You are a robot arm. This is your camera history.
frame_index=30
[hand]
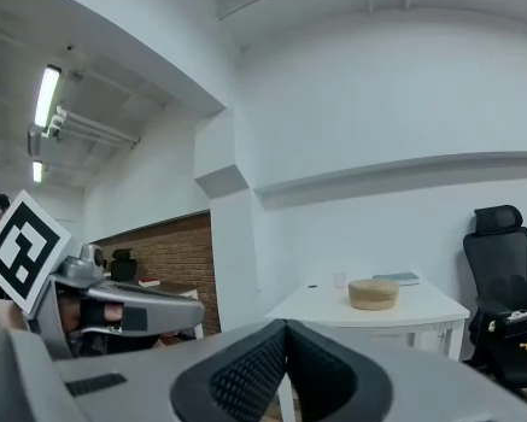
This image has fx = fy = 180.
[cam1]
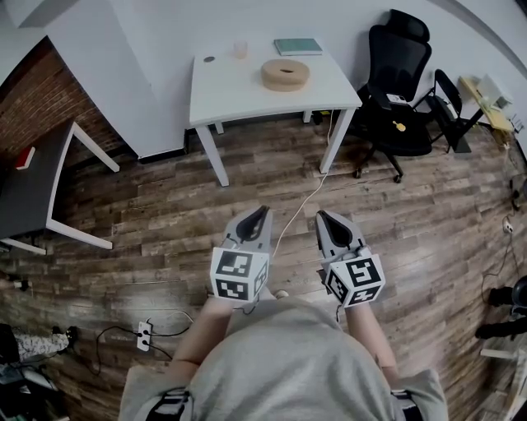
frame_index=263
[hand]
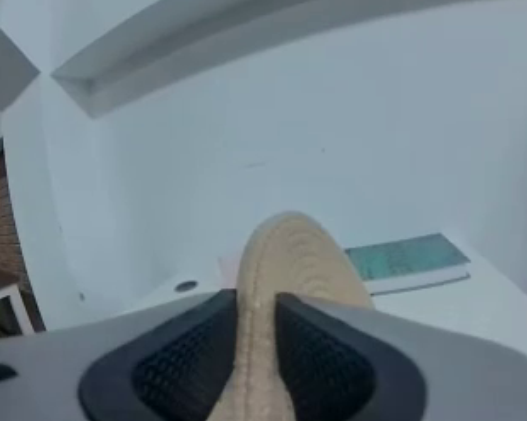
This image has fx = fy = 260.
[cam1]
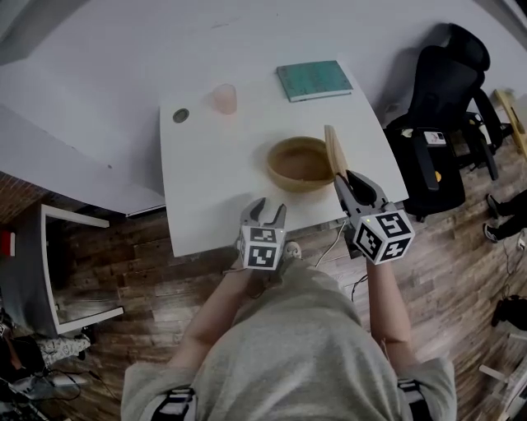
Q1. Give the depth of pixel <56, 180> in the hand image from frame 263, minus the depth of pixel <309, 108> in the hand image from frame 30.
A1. -559 millimeters

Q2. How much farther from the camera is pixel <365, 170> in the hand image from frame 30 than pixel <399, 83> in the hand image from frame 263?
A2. 562 millimeters

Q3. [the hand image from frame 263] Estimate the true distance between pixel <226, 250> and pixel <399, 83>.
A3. 622 millimeters

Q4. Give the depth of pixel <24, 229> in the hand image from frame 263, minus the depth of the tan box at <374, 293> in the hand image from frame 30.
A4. 187 millimeters

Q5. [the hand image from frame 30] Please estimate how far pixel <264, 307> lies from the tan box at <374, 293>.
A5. 831 millimeters

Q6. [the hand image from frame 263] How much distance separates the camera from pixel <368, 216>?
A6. 598 millimeters

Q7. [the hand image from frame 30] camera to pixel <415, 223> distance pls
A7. 925 millimeters

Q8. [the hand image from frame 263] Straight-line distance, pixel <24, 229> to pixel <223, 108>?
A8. 906 millimeters

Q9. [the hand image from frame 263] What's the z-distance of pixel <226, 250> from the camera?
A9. 730 millimeters

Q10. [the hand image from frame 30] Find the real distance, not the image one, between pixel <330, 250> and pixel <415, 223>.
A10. 592 millimeters

